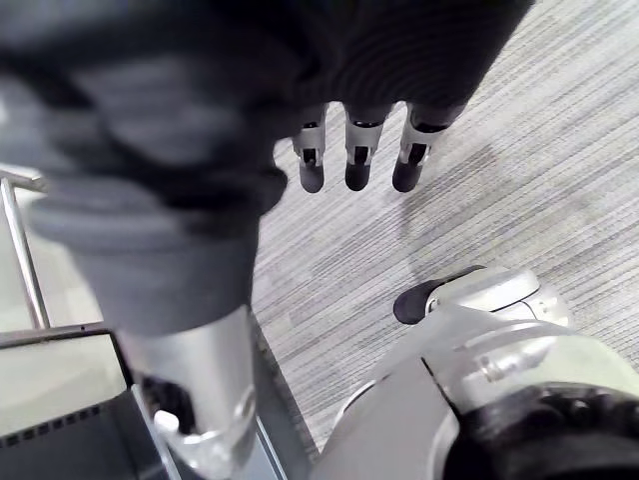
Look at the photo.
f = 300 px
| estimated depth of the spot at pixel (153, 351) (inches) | 3.2 |
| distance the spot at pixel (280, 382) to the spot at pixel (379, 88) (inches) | 26.8 |
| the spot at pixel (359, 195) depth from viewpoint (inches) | 25.0 |
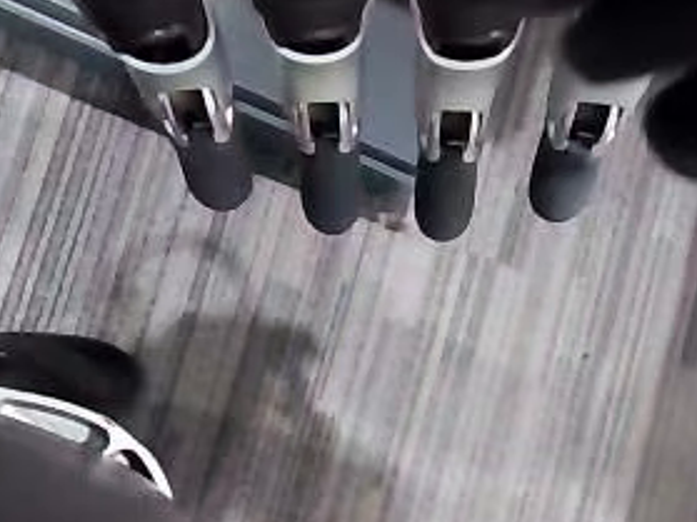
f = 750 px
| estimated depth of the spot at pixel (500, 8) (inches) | 3.0 |
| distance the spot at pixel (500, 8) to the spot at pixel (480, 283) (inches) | 24.8 |
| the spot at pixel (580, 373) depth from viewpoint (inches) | 28.0 |
